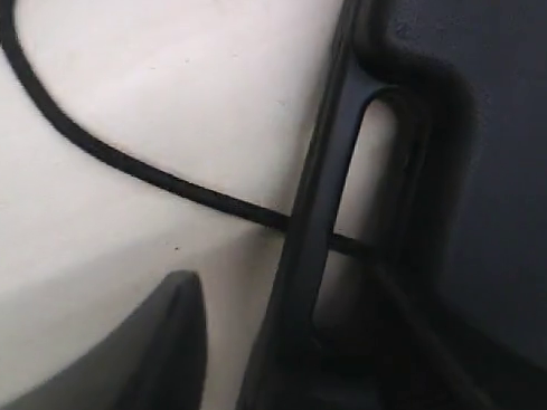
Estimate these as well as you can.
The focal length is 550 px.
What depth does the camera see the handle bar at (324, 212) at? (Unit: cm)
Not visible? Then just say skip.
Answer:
19.6 cm
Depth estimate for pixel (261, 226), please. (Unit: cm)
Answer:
23.9 cm
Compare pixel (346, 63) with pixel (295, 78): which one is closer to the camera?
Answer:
pixel (346, 63)
